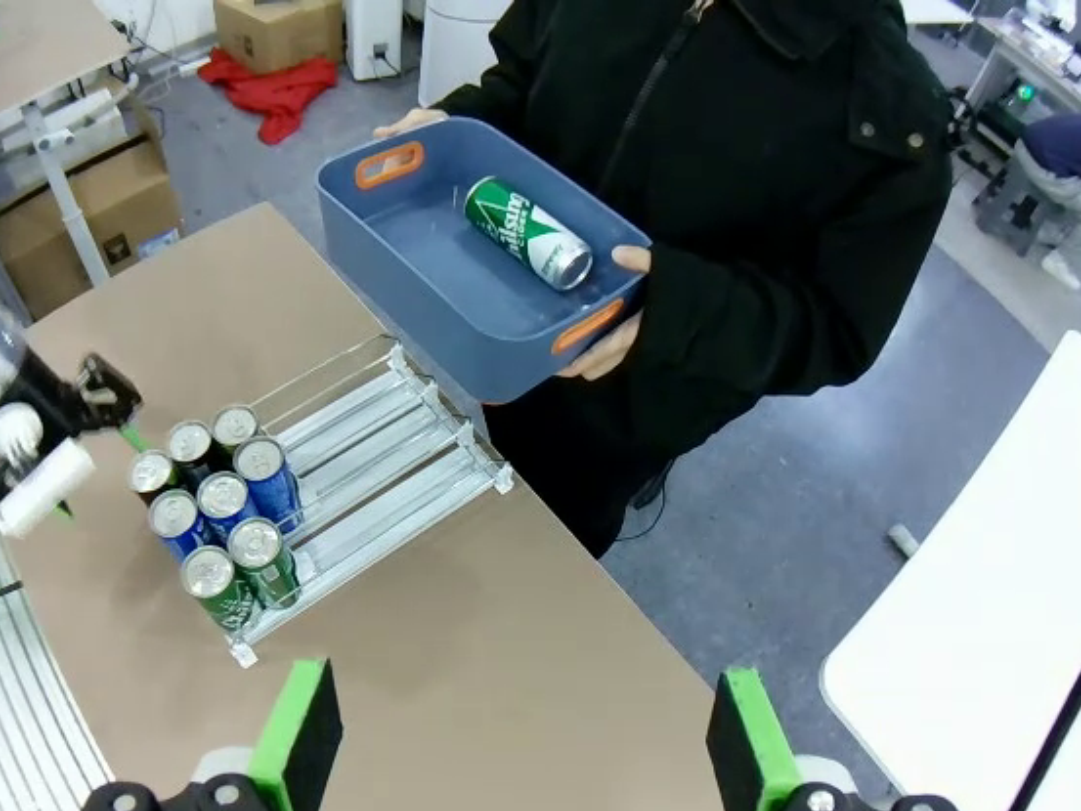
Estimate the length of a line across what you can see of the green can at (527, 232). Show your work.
Actual size ≈ 5.0 cm
Edge pixels: (512, 253), (545, 211)
Size in pixels = √((545 − 512)² + (253 − 211)²) = 53 px
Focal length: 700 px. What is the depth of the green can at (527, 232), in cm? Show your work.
Depth = focal length × actual size ÷ size in pixels = 700 × 5.0 ÷ 53 = 66.0 cm
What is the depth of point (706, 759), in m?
0.71
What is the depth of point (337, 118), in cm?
255.2
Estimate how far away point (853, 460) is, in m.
2.04
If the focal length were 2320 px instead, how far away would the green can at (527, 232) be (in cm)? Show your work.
Depth = focal length × actual size ÷ size in pixels = 2320 × 5.0 ÷ 53 = 218.9 cm
